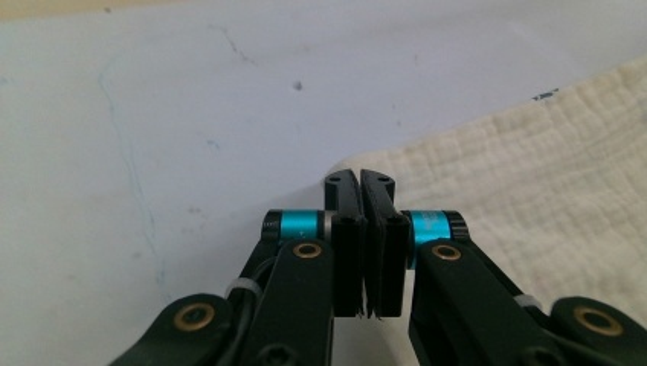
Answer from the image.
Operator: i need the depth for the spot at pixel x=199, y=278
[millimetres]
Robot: 124
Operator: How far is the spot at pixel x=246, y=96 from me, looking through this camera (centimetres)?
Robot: 17.5
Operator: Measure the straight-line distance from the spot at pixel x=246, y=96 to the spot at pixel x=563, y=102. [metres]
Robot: 0.191
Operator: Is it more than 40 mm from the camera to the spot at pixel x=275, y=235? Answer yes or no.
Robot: yes
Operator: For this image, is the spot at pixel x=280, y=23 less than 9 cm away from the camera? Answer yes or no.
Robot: no
